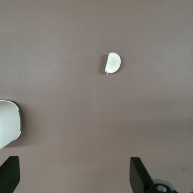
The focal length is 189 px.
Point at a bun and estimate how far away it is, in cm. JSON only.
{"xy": [113, 63], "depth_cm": 57.9}
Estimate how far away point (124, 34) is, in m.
0.60
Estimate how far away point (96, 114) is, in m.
0.62
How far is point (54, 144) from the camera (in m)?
0.63
